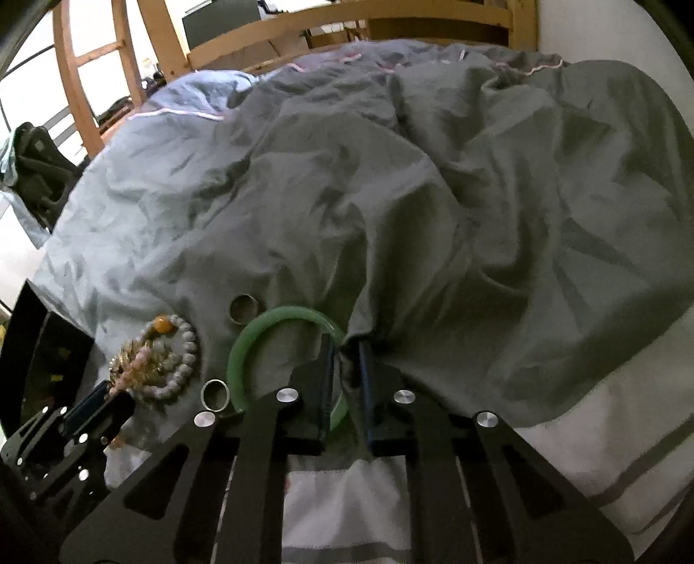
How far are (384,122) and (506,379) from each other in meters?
0.214

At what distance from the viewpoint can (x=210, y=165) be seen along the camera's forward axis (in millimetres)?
247

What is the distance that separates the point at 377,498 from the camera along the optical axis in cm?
8.9

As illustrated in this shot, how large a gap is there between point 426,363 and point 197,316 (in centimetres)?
14.1

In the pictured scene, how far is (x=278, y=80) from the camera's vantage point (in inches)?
11.78

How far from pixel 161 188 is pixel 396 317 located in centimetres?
28.5

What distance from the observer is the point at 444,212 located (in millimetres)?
120

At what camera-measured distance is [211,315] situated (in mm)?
154

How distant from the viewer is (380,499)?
89 millimetres

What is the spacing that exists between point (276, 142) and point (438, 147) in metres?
0.138

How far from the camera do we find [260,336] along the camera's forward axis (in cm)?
14.5

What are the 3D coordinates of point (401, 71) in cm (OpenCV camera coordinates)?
(7.8, -30.6, 29.9)

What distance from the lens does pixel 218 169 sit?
237 millimetres

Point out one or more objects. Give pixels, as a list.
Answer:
- green jade bangle [276, 318]

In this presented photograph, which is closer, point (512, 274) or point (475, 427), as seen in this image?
point (475, 427)

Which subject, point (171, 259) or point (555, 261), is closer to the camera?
point (555, 261)

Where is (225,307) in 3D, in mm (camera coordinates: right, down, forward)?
(-77, 17, 156)
